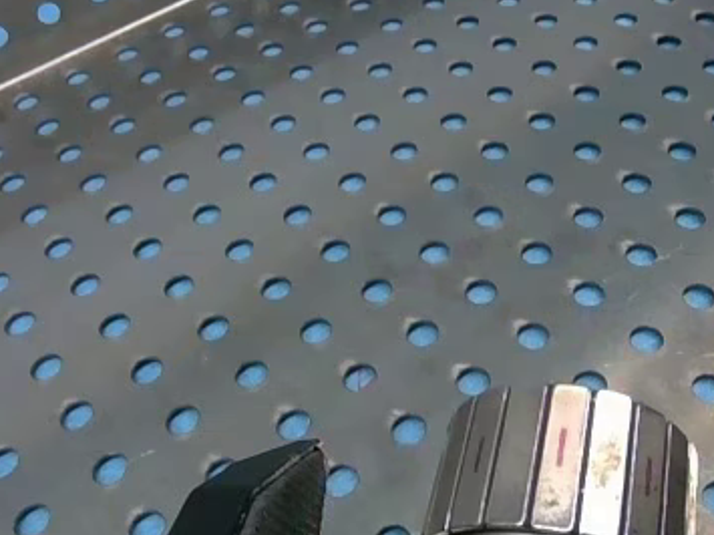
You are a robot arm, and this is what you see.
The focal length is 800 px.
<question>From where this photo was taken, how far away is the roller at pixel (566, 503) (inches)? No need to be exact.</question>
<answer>4 inches</answer>
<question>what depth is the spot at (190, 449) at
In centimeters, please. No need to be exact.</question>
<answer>15 centimeters</answer>
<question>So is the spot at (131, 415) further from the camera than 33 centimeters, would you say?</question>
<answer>no</answer>
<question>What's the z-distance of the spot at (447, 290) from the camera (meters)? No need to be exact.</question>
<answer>0.16 meters</answer>
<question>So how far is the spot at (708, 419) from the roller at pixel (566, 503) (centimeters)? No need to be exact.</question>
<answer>5 centimeters</answer>
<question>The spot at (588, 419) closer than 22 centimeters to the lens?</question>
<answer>yes</answer>
